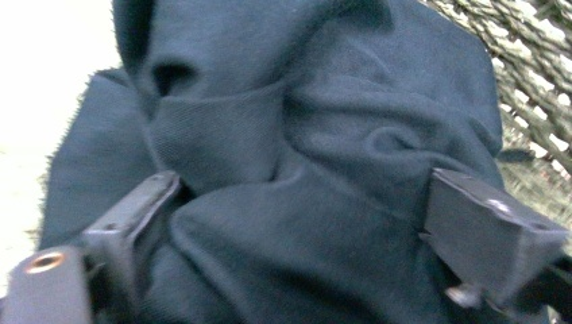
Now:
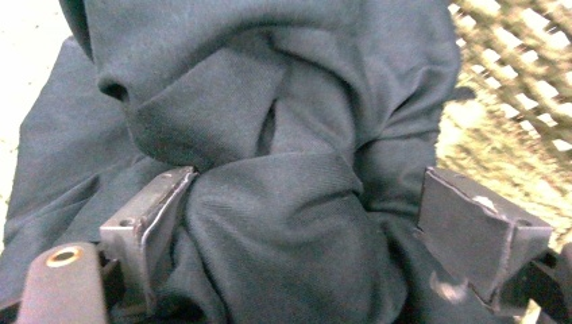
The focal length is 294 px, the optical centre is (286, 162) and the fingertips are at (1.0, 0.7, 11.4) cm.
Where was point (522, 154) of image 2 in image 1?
[553, 194]
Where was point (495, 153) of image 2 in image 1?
[525, 192]
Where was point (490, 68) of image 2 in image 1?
[518, 108]
